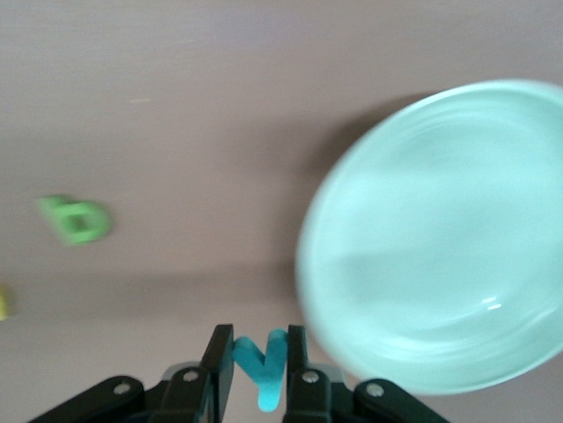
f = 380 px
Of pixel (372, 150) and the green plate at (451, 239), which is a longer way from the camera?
the green plate at (451, 239)
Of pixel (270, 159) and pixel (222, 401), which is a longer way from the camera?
pixel (270, 159)
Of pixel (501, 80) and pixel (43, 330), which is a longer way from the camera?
pixel (43, 330)
